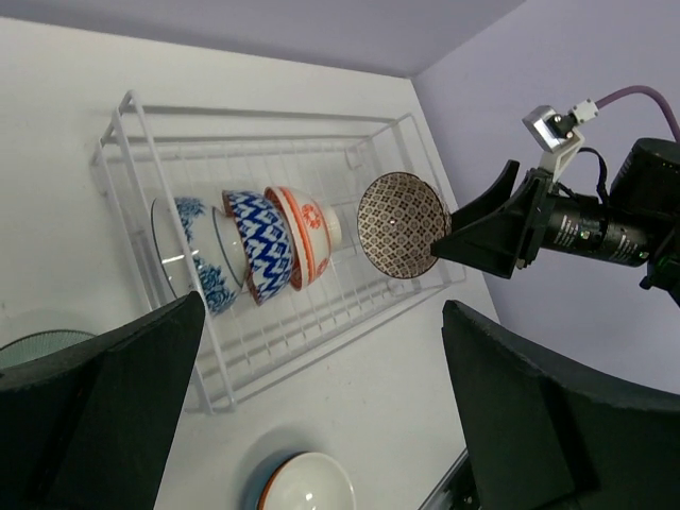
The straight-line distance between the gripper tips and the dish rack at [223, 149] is 428 mm.
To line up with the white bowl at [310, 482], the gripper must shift left.
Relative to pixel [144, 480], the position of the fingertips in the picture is higher.
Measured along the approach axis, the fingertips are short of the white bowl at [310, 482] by 16 mm.
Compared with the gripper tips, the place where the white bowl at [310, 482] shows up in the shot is lower.
